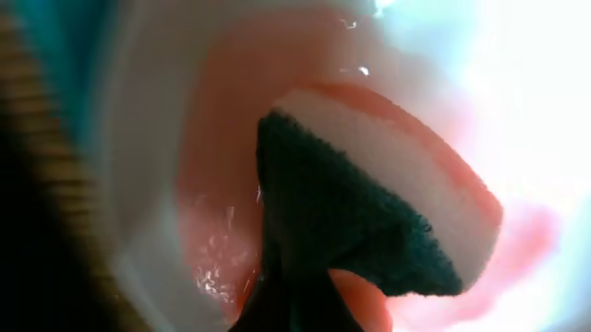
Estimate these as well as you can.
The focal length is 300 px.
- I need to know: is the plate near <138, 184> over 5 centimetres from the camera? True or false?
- true
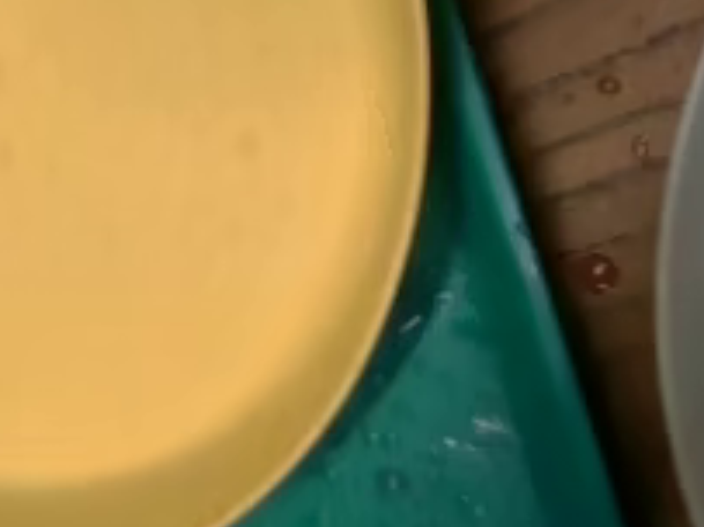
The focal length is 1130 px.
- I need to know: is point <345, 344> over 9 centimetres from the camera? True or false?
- true
